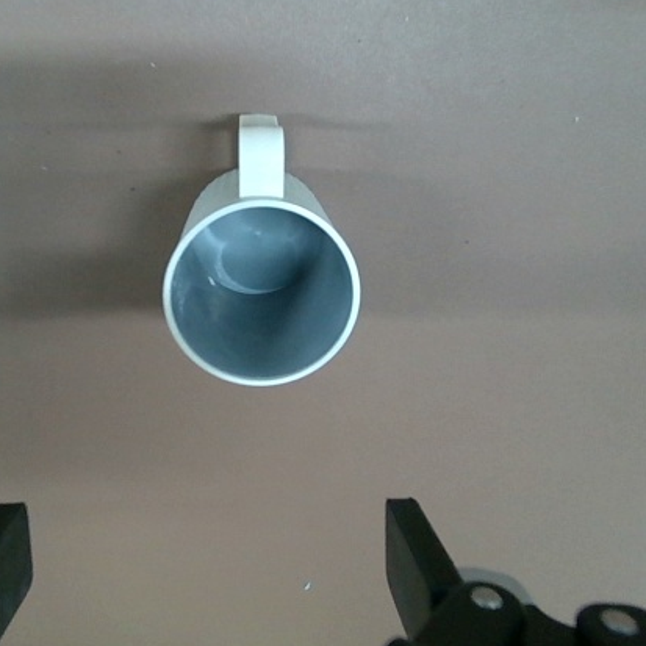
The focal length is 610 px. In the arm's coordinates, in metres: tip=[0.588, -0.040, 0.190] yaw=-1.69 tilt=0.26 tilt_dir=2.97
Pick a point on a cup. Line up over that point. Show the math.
Cup: at (261, 287)
Going straight down, the gripper lands at: (230, 272)
Offset right in the picture ≈ 0.017 m
Offset up in the picture ≈ -0.008 m
Picture right, in the arm's axes = (cos(yaw), sin(yaw)) = (cos(-1.69), sin(-1.69)) = (-0.119, -0.993)
Picture up, in the arm's axes = (-sin(yaw), cos(yaw)) = (0.993, -0.119)
Move = offset right × picture right + offset up × picture up = 0.017 × (-0.119, -0.993) + (-0.008) × (0.993, -0.119) = (-0.010, -0.016) m
Target = tip + move = (0.588, -0.040) + (-0.010, -0.016) = (0.578, -0.056) m
Length of the move = √((-0.010)² + (-0.016)²) = 0.019 m
Already lined up (within 0.02 m)? 0.019 < 0.02, so yes
